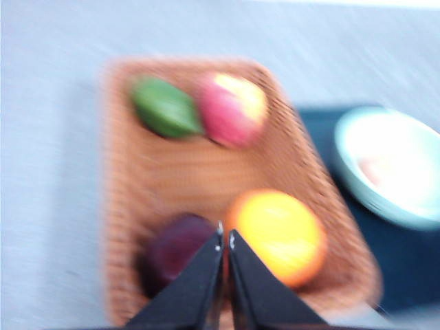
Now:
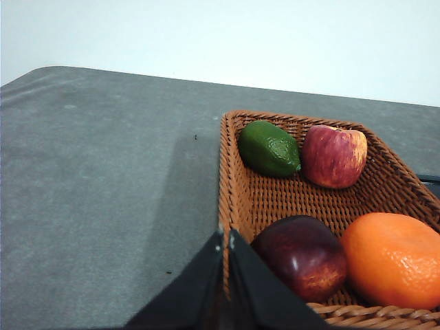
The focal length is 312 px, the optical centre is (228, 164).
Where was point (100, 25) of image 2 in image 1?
out of view
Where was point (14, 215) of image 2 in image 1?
out of view
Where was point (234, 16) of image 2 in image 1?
out of view
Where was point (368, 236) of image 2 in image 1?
[247, 226]
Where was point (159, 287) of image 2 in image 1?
[63, 291]
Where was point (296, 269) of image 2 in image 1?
hidden
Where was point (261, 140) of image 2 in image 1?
[156, 107]
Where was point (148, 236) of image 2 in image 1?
[46, 235]
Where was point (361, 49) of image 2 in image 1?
out of view
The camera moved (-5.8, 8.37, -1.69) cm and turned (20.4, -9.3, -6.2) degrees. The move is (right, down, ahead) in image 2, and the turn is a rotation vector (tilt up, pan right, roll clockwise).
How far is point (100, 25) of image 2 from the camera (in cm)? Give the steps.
In image 1: out of view, so can't triangulate
Estimated depth: about 64.9 cm
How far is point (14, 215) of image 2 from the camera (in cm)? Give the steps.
In image 1: out of view, so can't triangulate
Estimated depth: about 29.2 cm
